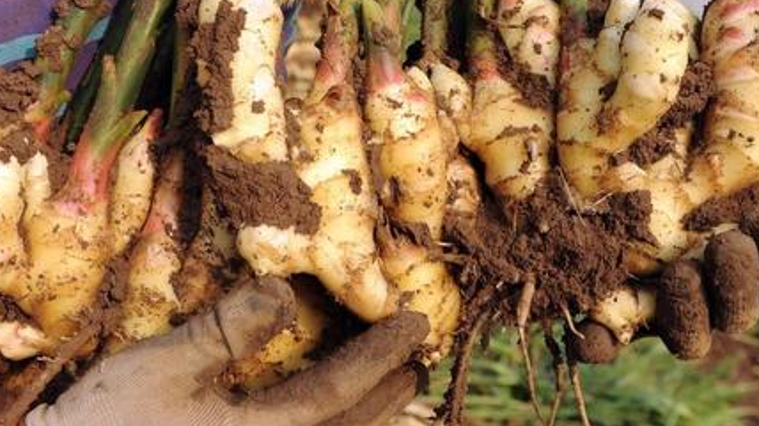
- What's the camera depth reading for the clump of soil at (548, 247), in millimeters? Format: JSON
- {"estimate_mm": 705}
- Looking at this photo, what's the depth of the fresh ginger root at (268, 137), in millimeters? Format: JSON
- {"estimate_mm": 662}
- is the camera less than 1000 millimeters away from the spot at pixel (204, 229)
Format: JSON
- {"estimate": true}
